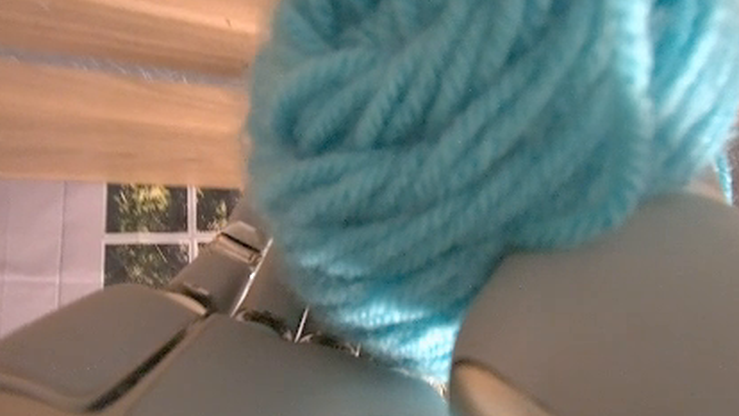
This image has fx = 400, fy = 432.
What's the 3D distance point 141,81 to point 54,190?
~275 millimetres
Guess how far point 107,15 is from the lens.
~354 millimetres
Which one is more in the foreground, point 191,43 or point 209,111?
point 191,43
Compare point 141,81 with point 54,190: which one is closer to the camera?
point 141,81
